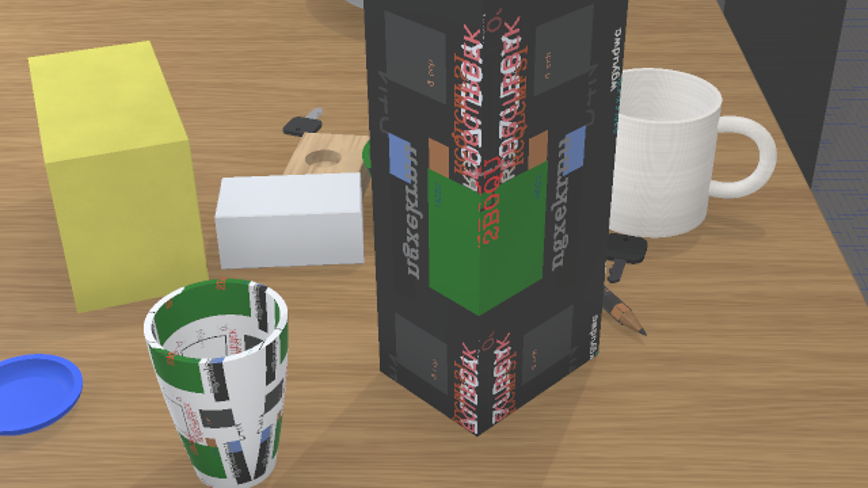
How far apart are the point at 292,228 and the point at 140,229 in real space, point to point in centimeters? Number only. 8.7
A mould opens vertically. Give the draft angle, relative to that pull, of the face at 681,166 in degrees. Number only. 0
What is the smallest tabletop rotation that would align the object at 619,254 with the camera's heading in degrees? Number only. 19
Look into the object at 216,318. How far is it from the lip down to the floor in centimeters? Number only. 8.2
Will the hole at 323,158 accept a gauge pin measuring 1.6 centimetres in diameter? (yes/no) yes
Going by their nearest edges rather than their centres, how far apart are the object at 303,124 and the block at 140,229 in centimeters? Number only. 9.1
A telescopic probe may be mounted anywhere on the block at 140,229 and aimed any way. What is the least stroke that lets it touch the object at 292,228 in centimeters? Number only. 1.0
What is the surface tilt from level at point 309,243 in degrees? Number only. 90
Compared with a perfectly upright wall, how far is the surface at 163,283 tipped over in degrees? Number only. 0
